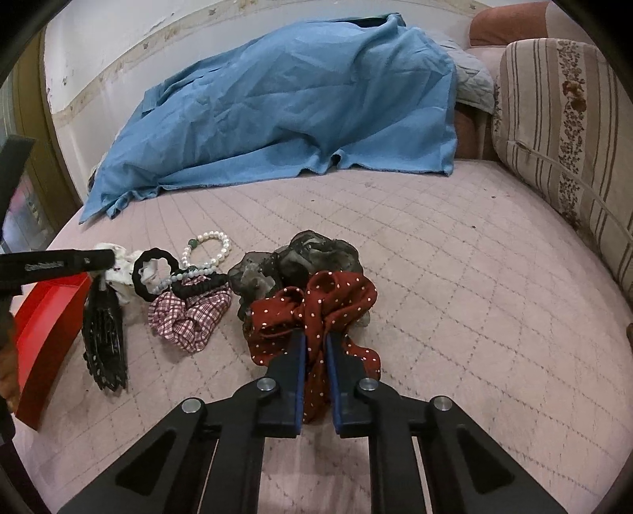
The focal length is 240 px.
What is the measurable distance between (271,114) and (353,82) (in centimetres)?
16.6

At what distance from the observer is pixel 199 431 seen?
0.055 meters

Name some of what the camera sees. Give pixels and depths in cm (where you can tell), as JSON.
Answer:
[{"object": "dark red polka-dot scrunchie", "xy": [317, 307], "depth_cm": 11.9}, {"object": "pink quilted bedspread", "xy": [455, 276], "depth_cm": 18.9}, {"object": "striped floral cushion", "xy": [566, 130]}]

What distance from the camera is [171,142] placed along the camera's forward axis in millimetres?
415

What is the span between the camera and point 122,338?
17.4 cm

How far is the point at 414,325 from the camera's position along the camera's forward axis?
6.45 inches

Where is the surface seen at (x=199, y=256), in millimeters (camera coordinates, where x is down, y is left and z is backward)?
(-19, 133, -265)

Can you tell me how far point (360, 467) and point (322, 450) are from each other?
0.024m

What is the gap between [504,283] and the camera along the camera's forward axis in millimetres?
172

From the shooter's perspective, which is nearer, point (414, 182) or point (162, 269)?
point (162, 269)

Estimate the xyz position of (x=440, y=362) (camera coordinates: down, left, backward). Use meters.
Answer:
(0.060, -0.086, -0.138)

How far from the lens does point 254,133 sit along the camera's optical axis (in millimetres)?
409

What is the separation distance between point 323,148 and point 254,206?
0.205 m

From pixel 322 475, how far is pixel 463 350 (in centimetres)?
12.2

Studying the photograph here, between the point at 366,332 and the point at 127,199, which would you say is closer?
the point at 366,332

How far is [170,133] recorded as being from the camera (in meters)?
0.407

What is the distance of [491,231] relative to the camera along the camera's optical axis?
0.228 meters

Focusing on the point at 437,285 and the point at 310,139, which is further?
the point at 310,139
